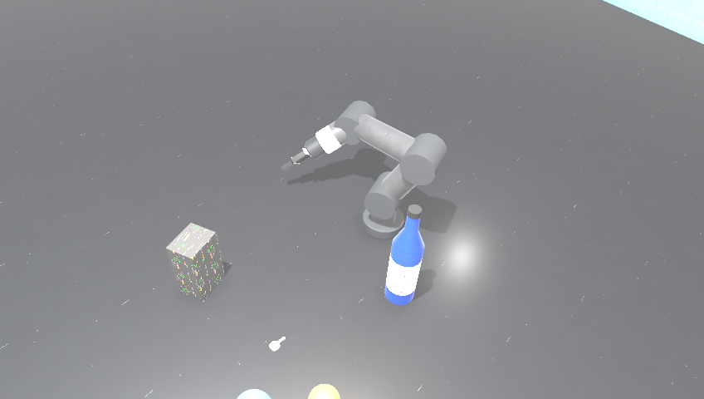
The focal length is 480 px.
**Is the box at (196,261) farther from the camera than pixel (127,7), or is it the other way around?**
pixel (127,7)

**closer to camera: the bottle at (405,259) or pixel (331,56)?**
bottle at (405,259)

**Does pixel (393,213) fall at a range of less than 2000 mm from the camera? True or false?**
True.

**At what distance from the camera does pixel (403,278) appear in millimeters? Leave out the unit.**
1151

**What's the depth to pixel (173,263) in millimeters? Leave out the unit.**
1141

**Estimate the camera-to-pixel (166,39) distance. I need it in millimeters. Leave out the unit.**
2243

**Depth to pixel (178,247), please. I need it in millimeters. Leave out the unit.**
1111

